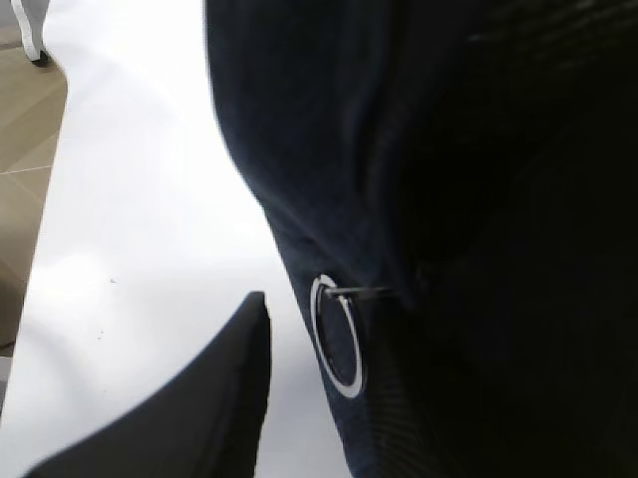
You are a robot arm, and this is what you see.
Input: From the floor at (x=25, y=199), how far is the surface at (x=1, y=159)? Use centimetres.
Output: Straight line: 17 centimetres.
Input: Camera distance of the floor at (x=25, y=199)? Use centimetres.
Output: About 121 centimetres.
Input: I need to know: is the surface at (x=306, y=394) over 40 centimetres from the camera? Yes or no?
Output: No
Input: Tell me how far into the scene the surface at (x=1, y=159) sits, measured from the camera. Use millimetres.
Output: Around 1288 millimetres.
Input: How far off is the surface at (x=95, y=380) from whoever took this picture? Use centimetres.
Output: The surface at (x=95, y=380) sits about 19 centimetres away.
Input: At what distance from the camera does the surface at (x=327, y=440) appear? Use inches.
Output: 7 inches, roughly.
